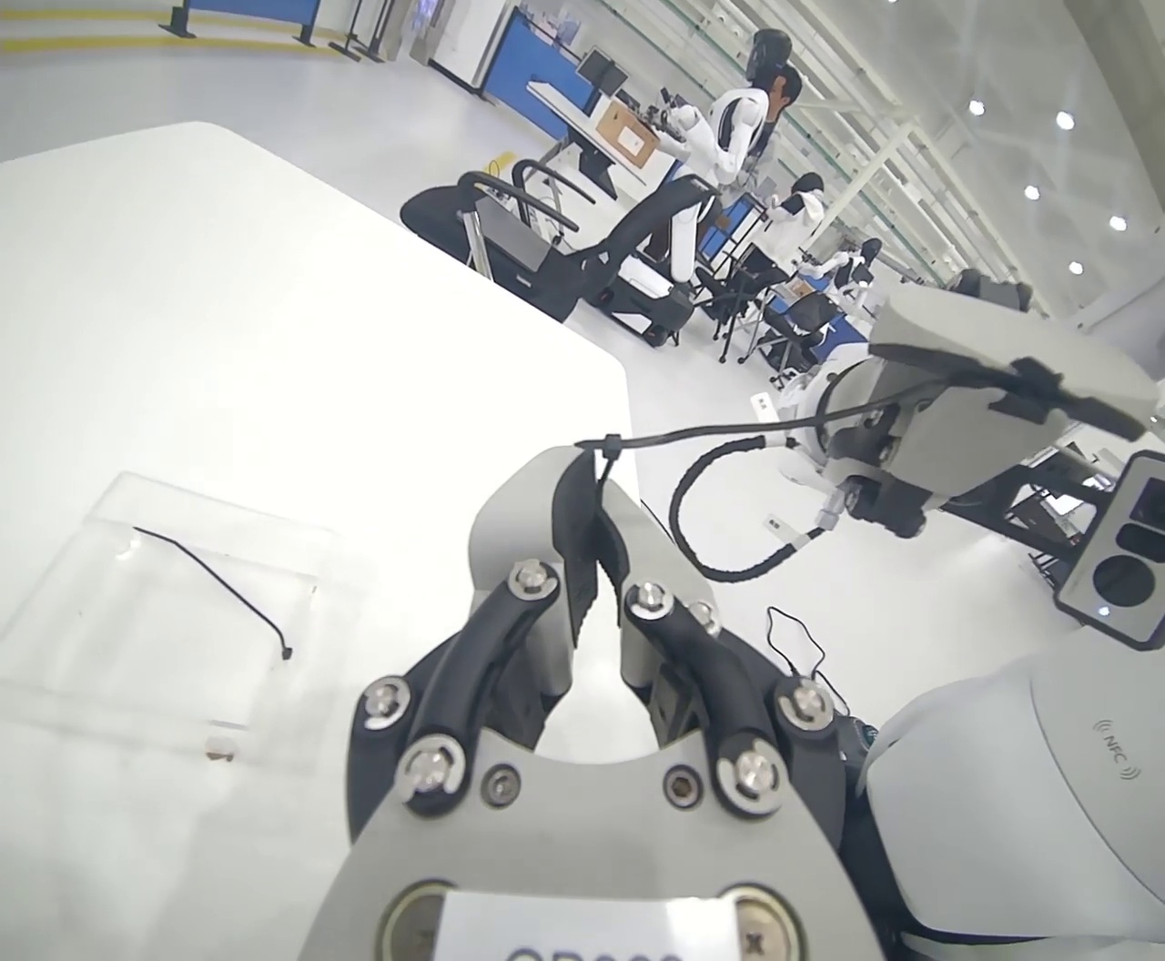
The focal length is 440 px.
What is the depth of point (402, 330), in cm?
42.9
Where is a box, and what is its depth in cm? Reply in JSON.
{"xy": [621, 128], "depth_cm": 205.7}
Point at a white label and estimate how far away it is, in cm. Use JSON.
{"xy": [479, 925], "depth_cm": 4.4}
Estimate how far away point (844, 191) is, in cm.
453.3
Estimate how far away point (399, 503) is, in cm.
29.3
